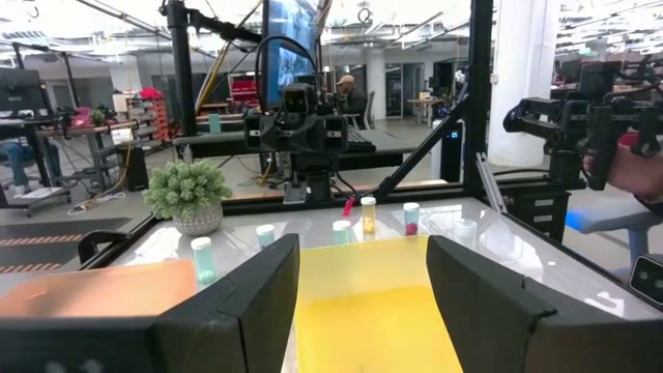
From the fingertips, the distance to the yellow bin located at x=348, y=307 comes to 32.0 centimeters.
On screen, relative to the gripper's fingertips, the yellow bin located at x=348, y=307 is lower.
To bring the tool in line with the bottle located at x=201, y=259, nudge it left.
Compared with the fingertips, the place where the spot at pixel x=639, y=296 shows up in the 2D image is lower.
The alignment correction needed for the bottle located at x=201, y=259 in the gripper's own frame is 19.6 centimeters to the left and 19.3 centimeters down.
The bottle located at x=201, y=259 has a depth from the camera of 46.3 centimeters.
